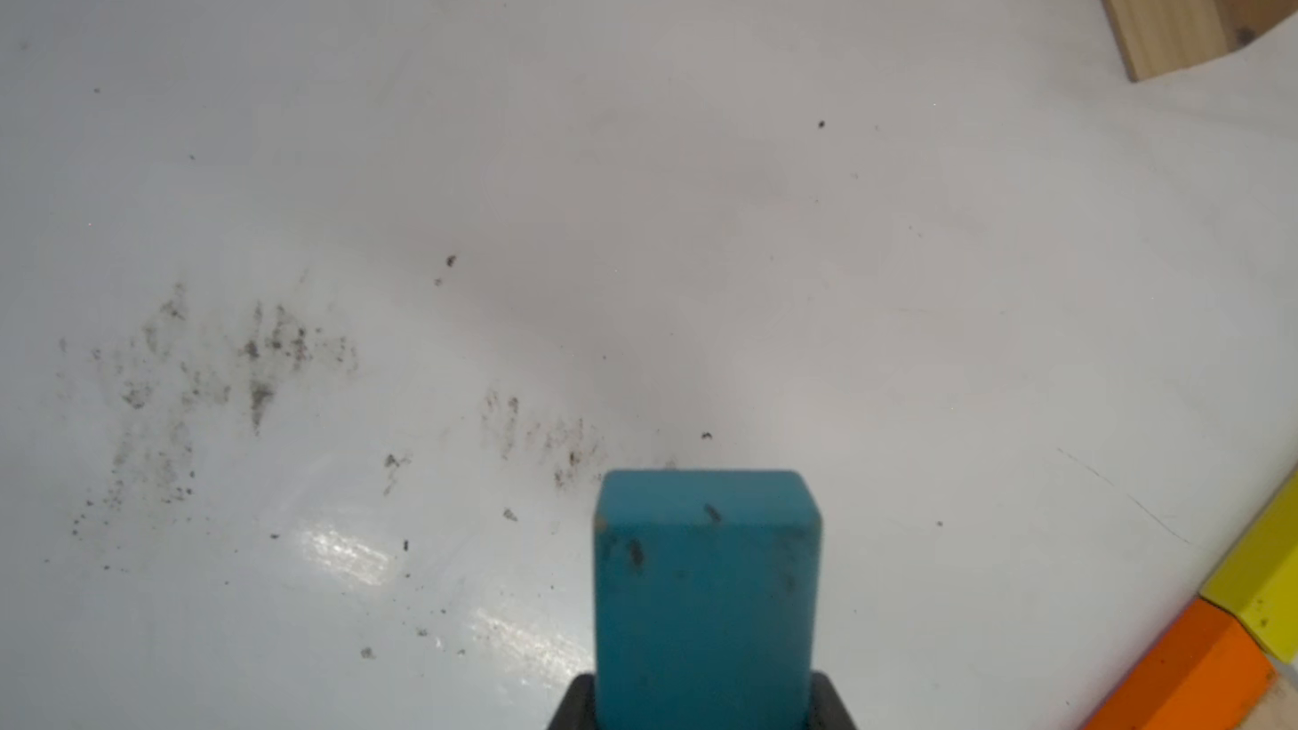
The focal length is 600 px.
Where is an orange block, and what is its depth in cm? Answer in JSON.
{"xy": [1197, 684], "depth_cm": 18.7}
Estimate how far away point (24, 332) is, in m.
0.131
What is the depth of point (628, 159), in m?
0.147
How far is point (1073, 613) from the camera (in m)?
0.192
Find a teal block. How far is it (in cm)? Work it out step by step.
Position in the image: (704, 539)
Edge pixels: (596, 694), (808, 694)
Span in pixels = 808 - 596 = 212 px
True span ≈ 2.8 cm
Distance = focal length * true span / span in pixels = 600 * 2.8 / 212 = 7.9 cm
